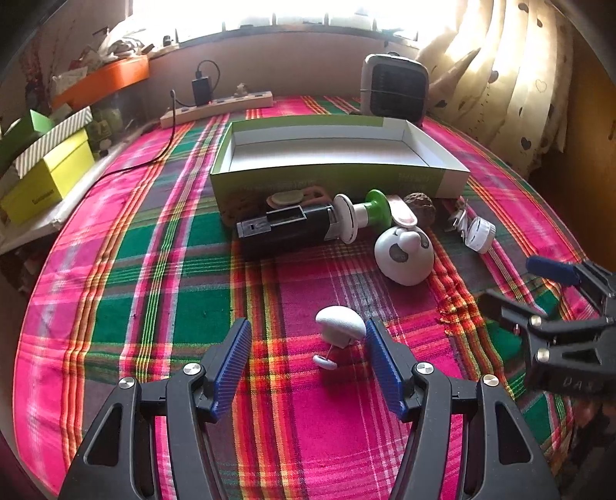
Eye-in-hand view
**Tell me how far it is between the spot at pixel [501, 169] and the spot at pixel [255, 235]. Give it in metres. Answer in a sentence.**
From the spot at pixel [501, 169] to the spot at pixel [255, 235] it is 0.439m.

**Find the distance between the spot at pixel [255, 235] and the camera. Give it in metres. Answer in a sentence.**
From where the picture was taken, the spot at pixel [255, 235] is about 0.144m away.

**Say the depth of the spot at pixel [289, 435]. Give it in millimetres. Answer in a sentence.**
From the lens, the spot at pixel [289, 435] is about 89mm away.

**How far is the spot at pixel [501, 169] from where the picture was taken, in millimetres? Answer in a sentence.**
From the lens, the spot at pixel [501, 169] is about 298mm away.

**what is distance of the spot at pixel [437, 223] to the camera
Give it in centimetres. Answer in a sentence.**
The camera is separated from the spot at pixel [437, 223] by 18.5cm.

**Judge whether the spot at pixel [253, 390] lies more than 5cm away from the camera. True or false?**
True.

